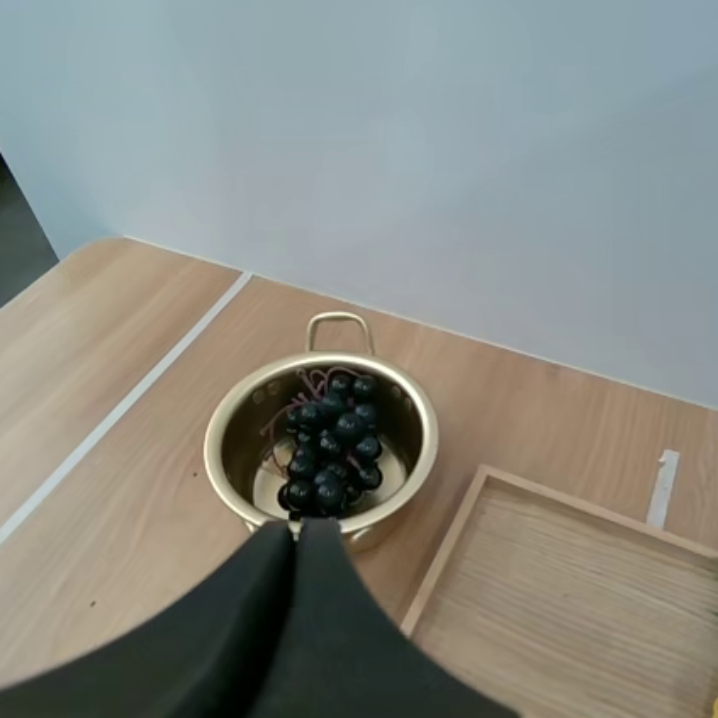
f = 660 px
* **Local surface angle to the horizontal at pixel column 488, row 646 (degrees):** 0
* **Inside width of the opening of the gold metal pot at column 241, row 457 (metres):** 0.150
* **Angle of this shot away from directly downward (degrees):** 45
